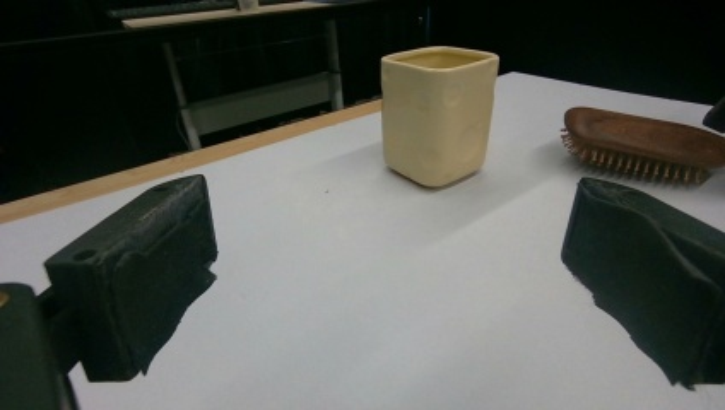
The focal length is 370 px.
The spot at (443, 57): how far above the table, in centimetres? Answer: around 10.2 cm
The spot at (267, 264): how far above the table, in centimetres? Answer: around 0.0 cm
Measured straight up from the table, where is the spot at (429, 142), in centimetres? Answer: around 5.0 cm
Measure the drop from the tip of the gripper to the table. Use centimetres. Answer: around 11.7 cm
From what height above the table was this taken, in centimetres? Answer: around 18.0 cm
